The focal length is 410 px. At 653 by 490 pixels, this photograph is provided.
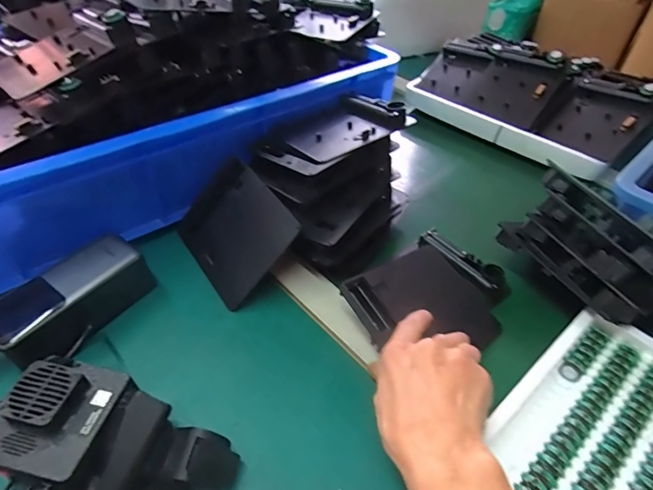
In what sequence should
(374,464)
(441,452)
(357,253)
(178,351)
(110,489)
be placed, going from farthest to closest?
(357,253) > (178,351) > (374,464) > (110,489) > (441,452)

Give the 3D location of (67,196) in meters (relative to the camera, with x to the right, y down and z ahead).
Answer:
(-0.240, -0.044, 0.381)

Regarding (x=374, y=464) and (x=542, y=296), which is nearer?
(x=374, y=464)

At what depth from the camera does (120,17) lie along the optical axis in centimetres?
41.3

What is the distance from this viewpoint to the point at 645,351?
1.173ft

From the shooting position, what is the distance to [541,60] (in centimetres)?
61.8

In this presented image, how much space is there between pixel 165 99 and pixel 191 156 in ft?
0.23

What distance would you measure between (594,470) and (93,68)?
0.54 meters

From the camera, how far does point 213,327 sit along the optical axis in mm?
395

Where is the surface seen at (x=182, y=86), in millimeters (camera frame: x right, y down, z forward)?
(-158, -173, 450)

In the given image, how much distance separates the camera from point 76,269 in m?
0.37

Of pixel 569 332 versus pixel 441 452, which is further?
pixel 569 332

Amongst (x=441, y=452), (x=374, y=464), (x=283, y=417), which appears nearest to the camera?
(x=441, y=452)

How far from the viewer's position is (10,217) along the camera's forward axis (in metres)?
0.36

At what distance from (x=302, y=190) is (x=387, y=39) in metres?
0.59

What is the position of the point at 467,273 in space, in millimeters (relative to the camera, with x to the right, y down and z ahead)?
(147, 30, 430)

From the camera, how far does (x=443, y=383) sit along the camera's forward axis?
0.866 feet

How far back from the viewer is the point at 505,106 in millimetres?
622

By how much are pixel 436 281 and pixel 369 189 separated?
0.12m

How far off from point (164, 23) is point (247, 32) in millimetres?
91

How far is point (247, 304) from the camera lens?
16.07 inches

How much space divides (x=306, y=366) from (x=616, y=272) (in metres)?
0.28
